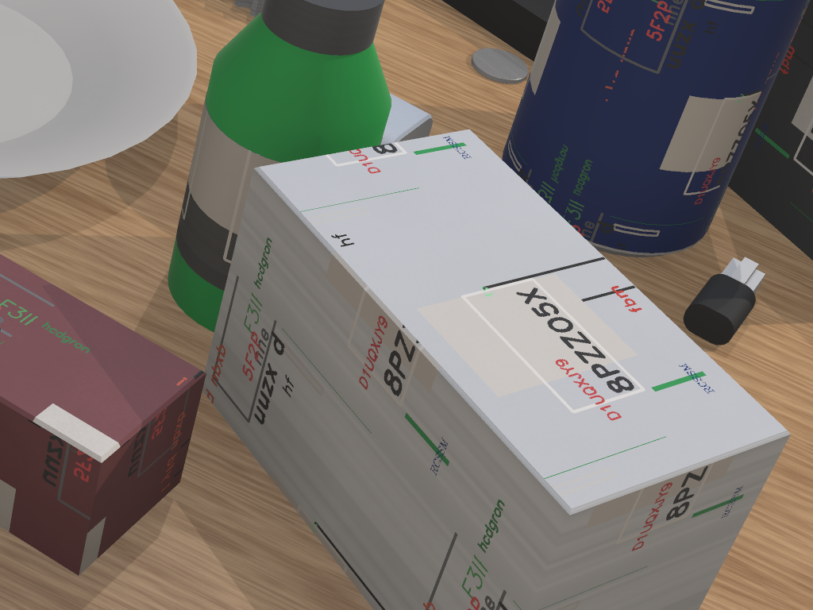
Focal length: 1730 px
farther target (the coin at (499, 66), the box at (475, 391)): coin
greater camera distance (the plug at (724, 302), the surface at (418, 523)): plug at (724, 302)
nearest pick (the surface at (259, 72), the surface at (591, 179)): surface at (259, 72)
the surface at (549, 550) camera distance (inches): 14.0
distance the box at (475, 391) to the plug at (724, 302) (inches): 7.4
